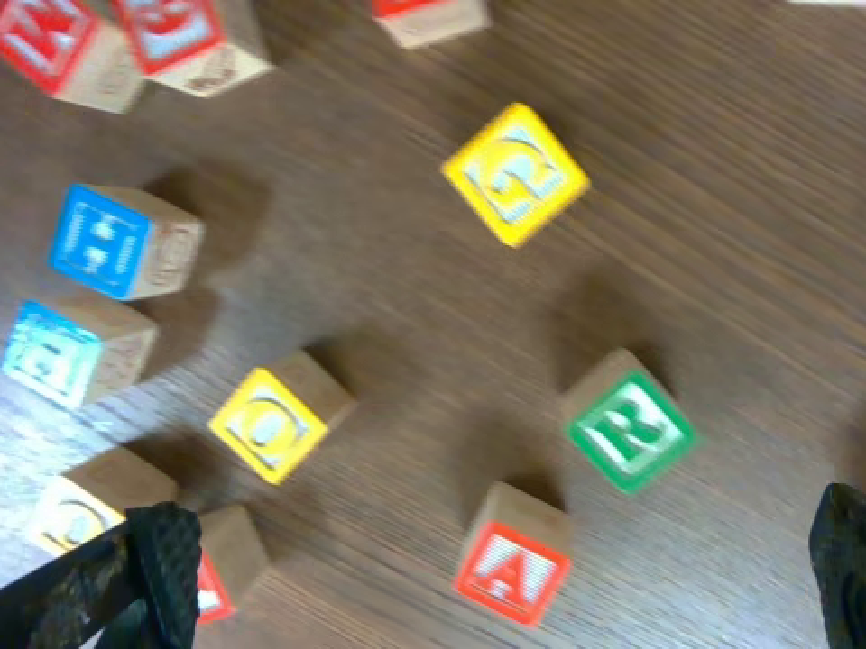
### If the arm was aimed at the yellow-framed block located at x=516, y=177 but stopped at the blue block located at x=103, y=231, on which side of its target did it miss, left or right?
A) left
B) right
A

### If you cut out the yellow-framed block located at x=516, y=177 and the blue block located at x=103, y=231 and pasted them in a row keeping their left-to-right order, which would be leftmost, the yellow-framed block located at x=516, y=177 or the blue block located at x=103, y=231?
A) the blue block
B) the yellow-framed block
A

